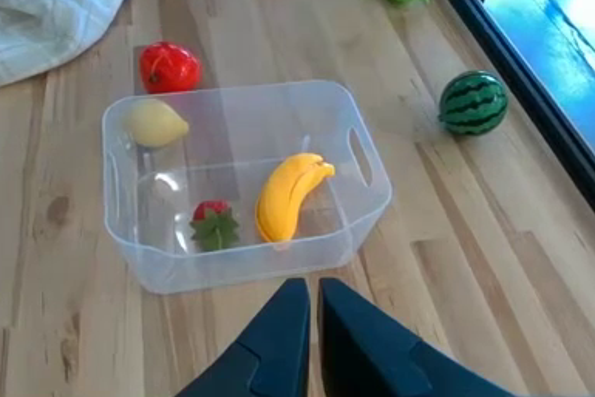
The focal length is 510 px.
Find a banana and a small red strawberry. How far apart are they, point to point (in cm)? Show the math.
Banana: pixel (303, 170), depth: about 42.1 cm
Small red strawberry: pixel (215, 226), depth: about 41.4 cm
Offset across the image: about 8.6 cm
Depth offset = 42.1 - 41.4 = 0.7 cm
Distance = sqrt(offset across the image^2 + depth offset^2) = sqrt(8.6^2 + 0.7^2) = 8.6 cm
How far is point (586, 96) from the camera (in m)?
2.318
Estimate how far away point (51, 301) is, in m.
0.373
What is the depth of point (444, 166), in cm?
48.9
